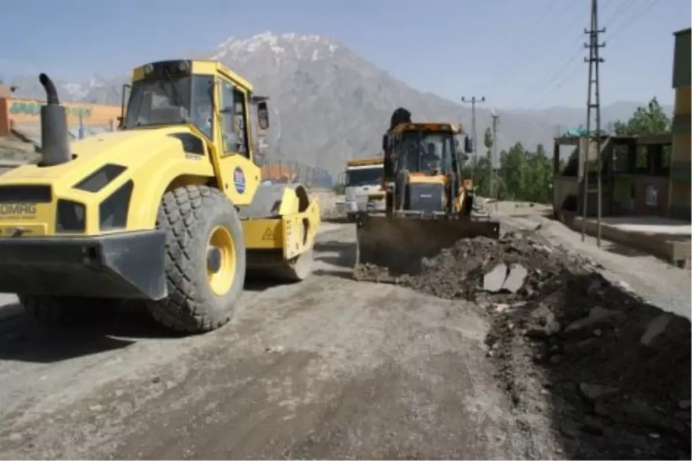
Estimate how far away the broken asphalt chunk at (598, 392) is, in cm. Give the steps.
Edge pixels: (578, 386), (617, 391)
True size ~ 30.3 cm
Apparent size = sqrt((617 - 578)**2 + (391 - 386)**2) = 39 px
Focal length ~ 620 px
Depth = focal length * true size / apparent size = 620 * 30.3 / 39 = 481.7 cm
